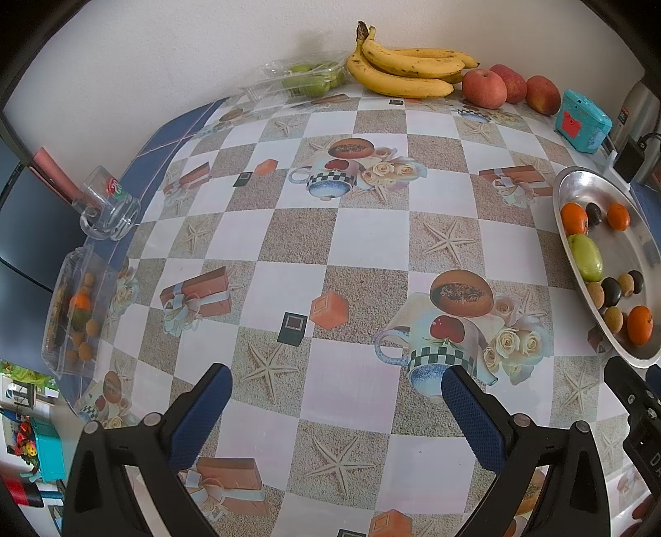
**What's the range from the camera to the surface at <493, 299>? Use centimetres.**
17.1 centimetres.

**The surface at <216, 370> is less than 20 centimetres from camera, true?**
Yes.

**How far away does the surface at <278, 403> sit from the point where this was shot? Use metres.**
0.173 metres.

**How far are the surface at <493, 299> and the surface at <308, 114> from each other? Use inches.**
13.1 inches.

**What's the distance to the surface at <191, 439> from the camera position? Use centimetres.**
6.6 centimetres.

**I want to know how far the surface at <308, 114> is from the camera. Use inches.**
11.9 inches.

